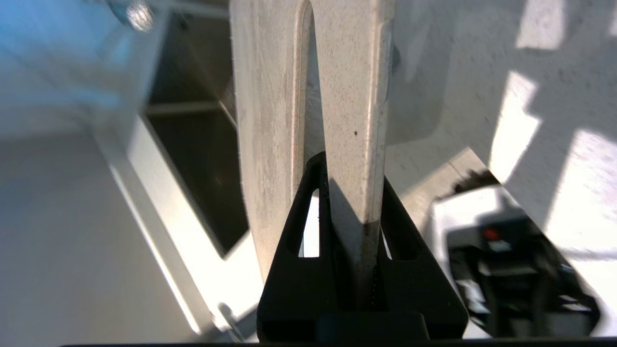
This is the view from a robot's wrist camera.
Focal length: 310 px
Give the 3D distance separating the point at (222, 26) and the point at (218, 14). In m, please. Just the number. 0.035
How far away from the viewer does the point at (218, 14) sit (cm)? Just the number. 62.0
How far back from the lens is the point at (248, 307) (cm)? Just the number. 58.9
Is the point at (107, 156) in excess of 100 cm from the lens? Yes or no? no
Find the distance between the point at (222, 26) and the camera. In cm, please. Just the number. 65.4
